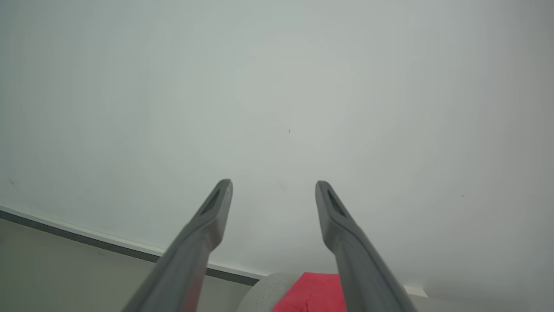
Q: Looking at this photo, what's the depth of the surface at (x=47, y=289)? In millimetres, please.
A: Around 596 millimetres.
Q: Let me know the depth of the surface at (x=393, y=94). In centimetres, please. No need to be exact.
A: Around 49 centimetres.
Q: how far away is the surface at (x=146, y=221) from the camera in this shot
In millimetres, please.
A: Around 720 millimetres.
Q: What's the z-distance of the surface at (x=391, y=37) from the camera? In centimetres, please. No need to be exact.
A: Around 45 centimetres.
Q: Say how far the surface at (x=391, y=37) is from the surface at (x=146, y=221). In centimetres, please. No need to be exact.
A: Around 89 centimetres.
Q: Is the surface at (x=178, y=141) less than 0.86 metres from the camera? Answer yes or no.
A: Yes.
